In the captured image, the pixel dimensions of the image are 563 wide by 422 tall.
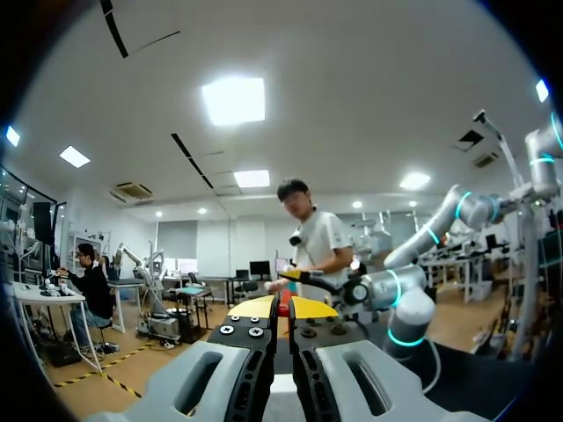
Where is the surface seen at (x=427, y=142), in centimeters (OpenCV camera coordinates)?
(226.7, -119.6, 217.4)

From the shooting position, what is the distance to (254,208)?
4.73 metres

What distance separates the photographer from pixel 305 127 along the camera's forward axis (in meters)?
2.09

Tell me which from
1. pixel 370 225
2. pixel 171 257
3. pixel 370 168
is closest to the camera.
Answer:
pixel 370 225

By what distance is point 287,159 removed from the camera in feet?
9.11

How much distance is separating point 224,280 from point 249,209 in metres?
1.97

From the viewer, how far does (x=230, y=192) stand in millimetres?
3833

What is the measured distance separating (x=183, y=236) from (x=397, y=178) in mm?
6205

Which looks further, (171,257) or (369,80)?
(171,257)

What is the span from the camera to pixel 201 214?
482.2 cm

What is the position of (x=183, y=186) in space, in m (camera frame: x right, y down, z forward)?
(-2.020, -0.603, 3.261)

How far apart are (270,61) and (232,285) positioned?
4.67 meters

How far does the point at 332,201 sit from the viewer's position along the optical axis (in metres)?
4.50

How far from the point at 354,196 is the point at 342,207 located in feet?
2.38

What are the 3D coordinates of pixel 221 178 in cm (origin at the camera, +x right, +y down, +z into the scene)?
(-116.0, -69.2, 317.4)

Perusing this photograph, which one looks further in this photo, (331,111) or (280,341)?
(331,111)

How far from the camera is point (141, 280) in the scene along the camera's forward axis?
2289 mm

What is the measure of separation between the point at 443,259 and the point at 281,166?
362.3cm

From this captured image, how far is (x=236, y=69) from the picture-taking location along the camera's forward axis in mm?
1199

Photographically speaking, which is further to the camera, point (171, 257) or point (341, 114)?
point (171, 257)

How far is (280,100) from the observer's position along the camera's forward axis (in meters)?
1.65

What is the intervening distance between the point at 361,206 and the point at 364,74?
13.354 ft

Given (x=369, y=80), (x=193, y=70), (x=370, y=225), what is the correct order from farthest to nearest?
1. (x=370, y=225)
2. (x=369, y=80)
3. (x=193, y=70)
